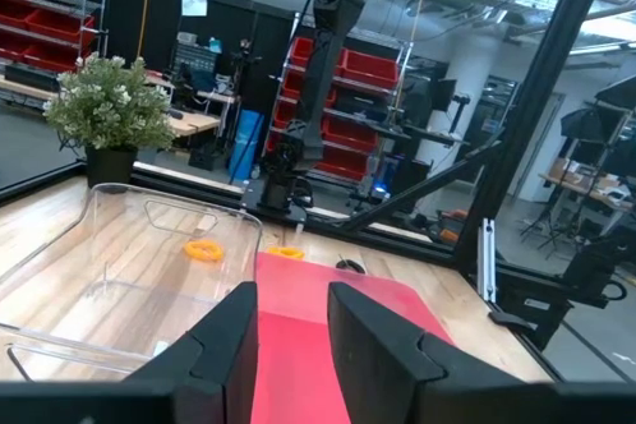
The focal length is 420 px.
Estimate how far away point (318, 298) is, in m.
0.48
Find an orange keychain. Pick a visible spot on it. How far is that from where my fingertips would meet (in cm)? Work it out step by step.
Where the fingertips would meet: at (296, 303), depth ≈ 11.0 cm
Orange keychain: at (204, 250), depth ≈ 57.8 cm
Forward = object depth - fingertip depth = 57.8 - 11.0 = 46.8 cm
Right of the fingertips ≈ -8.4 cm
Down from the fingertips ≈ 0.9 cm
Straight-line distance = √(forward² + right² + down²) = √(46.8² + (-8.4)² + 0.9²) = 47.6 cm
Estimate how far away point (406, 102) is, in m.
3.76
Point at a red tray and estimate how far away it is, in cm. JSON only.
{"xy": [12, 17], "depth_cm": 352.2}
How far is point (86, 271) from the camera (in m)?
0.46
